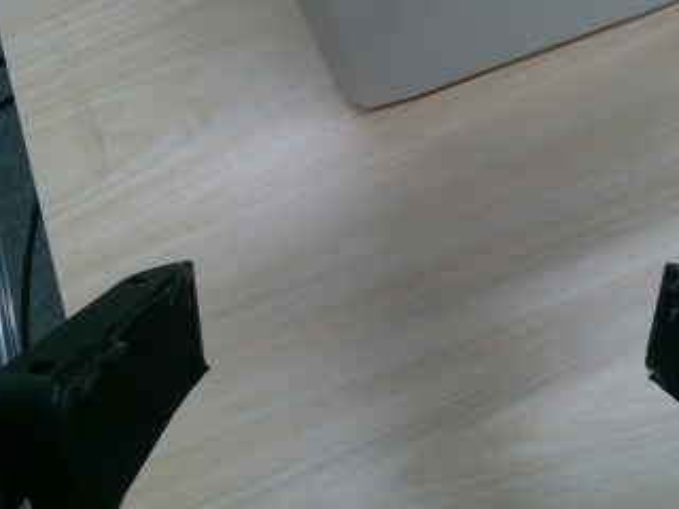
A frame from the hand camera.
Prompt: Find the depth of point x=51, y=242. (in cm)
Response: 21.5 cm.

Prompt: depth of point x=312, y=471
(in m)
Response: 0.175 m.

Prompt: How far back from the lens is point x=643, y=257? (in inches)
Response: 6.3 in.

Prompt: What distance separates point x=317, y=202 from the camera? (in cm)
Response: 19.1 cm.

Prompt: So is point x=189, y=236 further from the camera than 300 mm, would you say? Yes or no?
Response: No.

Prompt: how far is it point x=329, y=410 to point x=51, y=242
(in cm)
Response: 14.4 cm.

